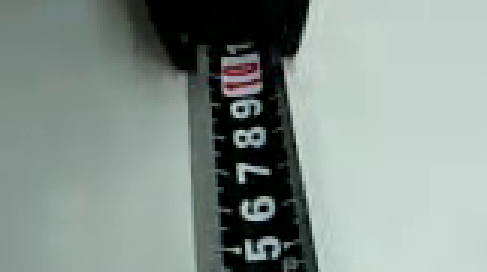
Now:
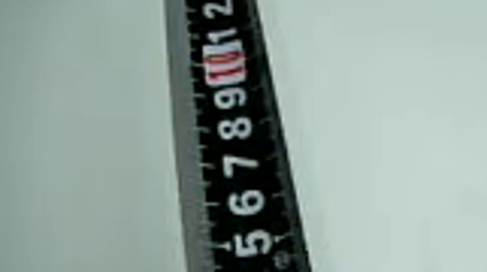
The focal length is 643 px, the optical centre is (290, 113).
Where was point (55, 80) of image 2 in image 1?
out of view
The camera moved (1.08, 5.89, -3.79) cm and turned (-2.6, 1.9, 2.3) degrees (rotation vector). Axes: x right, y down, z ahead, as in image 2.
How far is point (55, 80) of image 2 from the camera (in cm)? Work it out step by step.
In image 1: out of view, so can't triangulate
Depth ~ 18.0 cm
